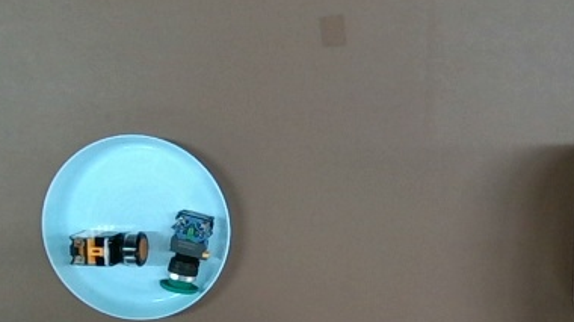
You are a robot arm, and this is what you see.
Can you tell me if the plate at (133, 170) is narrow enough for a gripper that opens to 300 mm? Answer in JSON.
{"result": true}
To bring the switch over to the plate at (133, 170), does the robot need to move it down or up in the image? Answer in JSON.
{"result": "up"}
